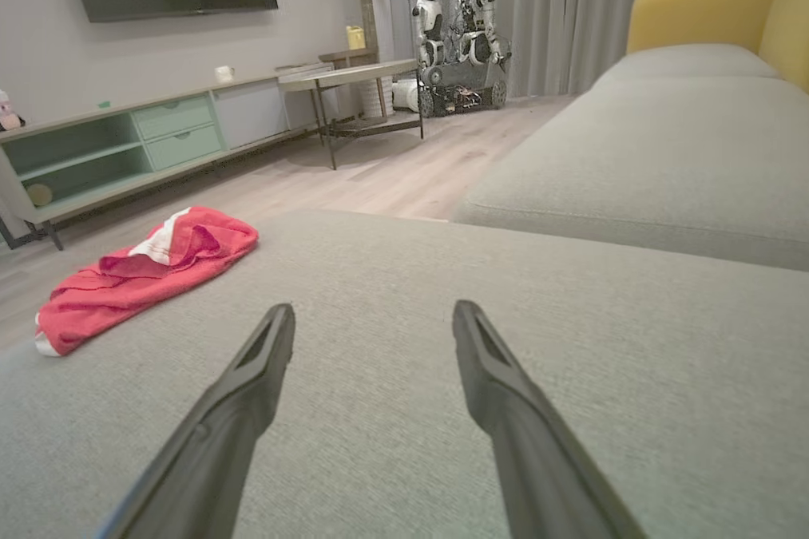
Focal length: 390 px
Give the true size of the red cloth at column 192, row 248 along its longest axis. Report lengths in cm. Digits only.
22.0

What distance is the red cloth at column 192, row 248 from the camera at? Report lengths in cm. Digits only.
42.5

